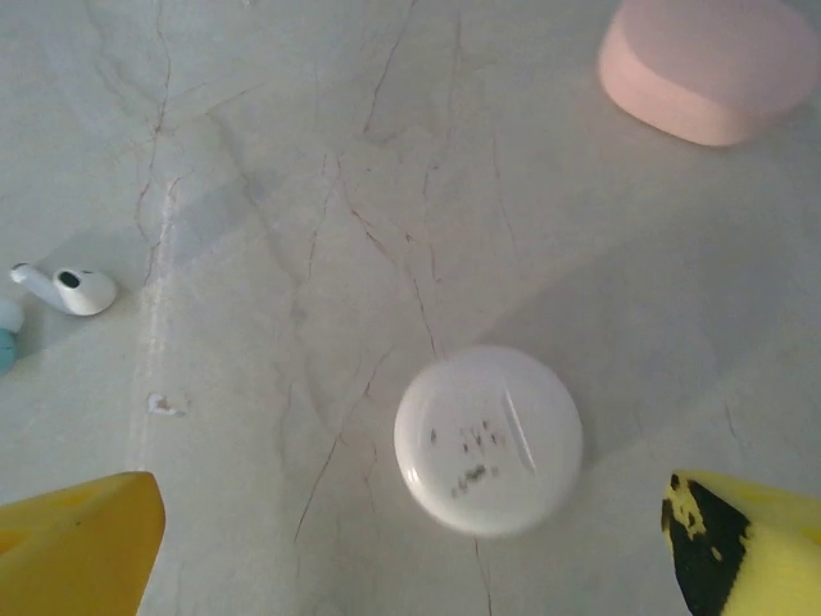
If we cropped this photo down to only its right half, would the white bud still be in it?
No.
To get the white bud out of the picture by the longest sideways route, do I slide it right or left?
Right.
